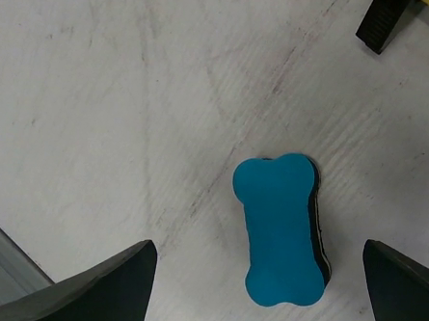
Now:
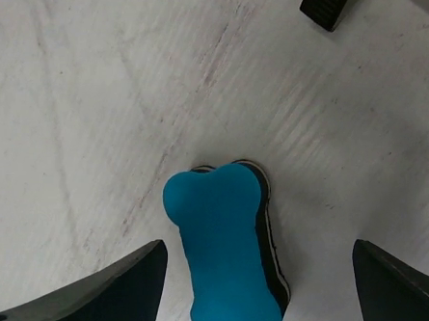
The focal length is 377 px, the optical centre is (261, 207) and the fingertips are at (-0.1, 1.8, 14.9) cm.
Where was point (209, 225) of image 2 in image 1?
[269, 203]
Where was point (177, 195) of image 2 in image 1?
[245, 177]
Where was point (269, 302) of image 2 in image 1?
[314, 272]
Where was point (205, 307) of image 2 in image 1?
[259, 275]
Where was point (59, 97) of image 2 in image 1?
[152, 100]
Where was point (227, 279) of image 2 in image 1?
[280, 249]
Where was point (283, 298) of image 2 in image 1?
[326, 272]
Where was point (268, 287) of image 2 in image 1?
[315, 259]
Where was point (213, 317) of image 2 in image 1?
[265, 284]
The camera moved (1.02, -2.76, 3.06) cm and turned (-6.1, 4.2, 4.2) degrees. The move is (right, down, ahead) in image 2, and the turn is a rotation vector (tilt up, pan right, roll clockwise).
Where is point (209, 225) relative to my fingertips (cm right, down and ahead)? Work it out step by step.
Same point in image 1: (269, 203)
Lens distortion: small
With the camera's turn undone = (269, 203) rotated by (6.1, -4.2, -4.2) degrees = (240, 163)
Shift in y = 163 - 225 = -62 px
Pixels from centre = 163 - 207 = -44 px
Depth = (focal length * move down - pixels from centre * move ahead) / shift = (377 * (-2.76) - (-44) * 3.06) / (-62) = (-1040.52 - (-134.64)) / (-62) = -905.88 / (-62) = 14.6 cm
Right of the camera = (x - centre x) * depth / focal length = (209 - 261) * 14.6 / 377 = -2.0 cm
Down from the camera = (y - centre y) * depth / focal length = (225 - 207) * 14.6 / 377 = 0.7 cm
Offset = (right, down, depth) - fingertips = (-2.0, 0.7, 14.6) - (-0.1, 1.8, 14.9) = (-1.9, -1.1, -0.3) cm
Between the fingers? maybe
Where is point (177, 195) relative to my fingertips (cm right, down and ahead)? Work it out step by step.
Same point in image 1: (245, 177)
Lens distortion: small
With the camera's turn undone = (245, 177) rotated by (6.1, -4.2, -4.2) degrees = (213, 138)
Shift in y = 138 - 195 = -57 px
Pixels from centre = 138 - 207 = -69 px
Depth = (focal length * move down - pixels from centre * move ahead) / shift = (377 * (-2.76) - (-69) * 3.06) / (-57) = (-1040.52 - (-211.14)) / (-57) = -829.38 / (-57) = 14.6 cm
Right of the camera = (x - centre x) * depth / focal length = (177 - 261) * 14.6 / 377 = -3.3 cm
Down from the camera = (y - centre y) * depth / focal length = (195 - 207) * 14.6 / 377 = -0.5 cm
Offset = (right, down, depth) - fingertips = (-3.3, -0.5, 14.6) - (-0.1, 1.8, 14.9) = (-3.2, -2.3, -0.3) cm
Between the fingers? maybe
